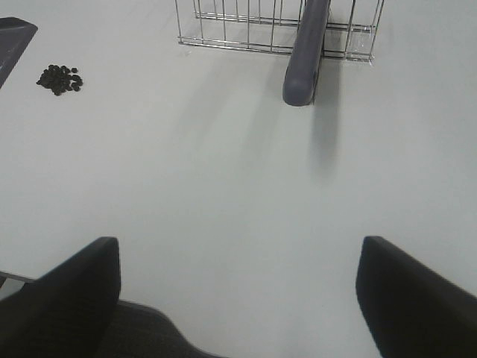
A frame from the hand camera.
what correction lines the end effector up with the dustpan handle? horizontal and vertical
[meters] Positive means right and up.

(+0.061, +0.033)

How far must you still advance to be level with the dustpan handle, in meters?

0.234

